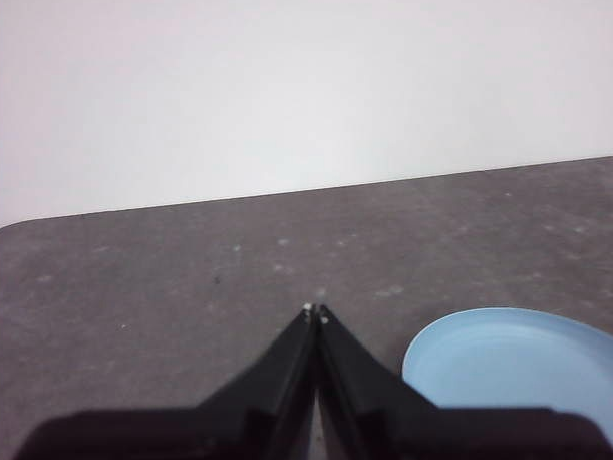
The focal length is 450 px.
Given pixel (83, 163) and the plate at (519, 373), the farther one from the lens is pixel (83, 163).
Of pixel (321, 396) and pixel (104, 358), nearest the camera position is pixel (321, 396).
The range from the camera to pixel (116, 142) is thirty inches.
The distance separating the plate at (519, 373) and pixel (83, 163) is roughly twenty-eight inches.
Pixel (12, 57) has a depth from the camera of twenty-seven inches.
